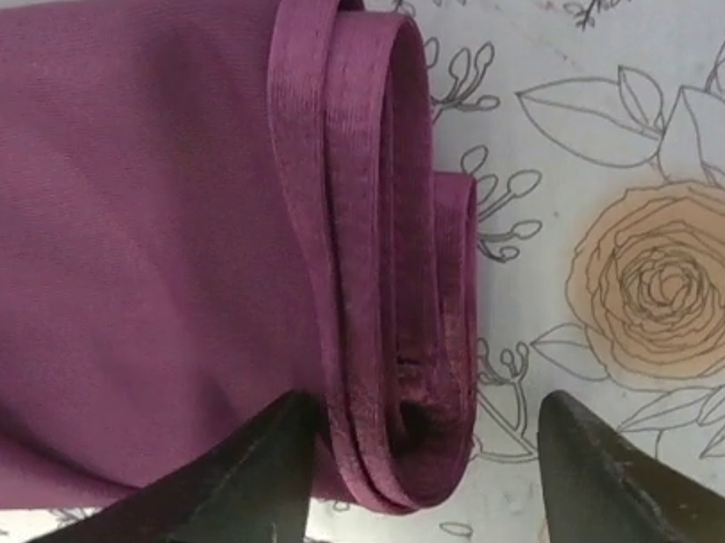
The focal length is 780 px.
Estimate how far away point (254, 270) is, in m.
0.129
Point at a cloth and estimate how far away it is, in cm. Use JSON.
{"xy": [77, 222], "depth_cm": 13.0}
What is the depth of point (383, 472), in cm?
12.5
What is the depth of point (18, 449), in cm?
14.7
